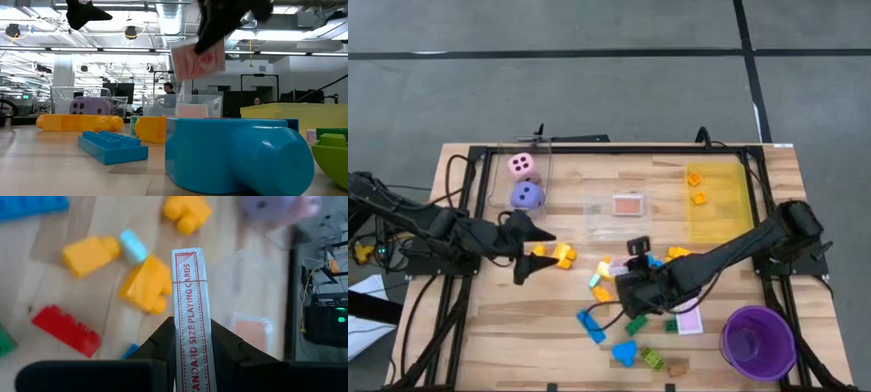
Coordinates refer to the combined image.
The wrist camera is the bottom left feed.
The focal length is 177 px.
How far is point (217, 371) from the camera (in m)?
0.08
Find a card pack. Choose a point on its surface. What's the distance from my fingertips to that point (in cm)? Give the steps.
Where the fingertips would meet: pixel (191, 325), depth ≈ 10.9 cm
Card pack: pixel (191, 321), depth ≈ 8.9 cm
Forward = object depth - fingertip depth = 8.9 - 10.9 = -2.0 cm
Right of the fingertips ≈ -0.2 cm
Down from the fingertips ≈ -0.5 cm
Straight-line distance = √(forward² + right² + down²) = √((-2.0)² + (-0.2)² + (-0.5)²) = 2.1 cm
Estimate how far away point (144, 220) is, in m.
0.25
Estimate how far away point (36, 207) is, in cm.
17.7
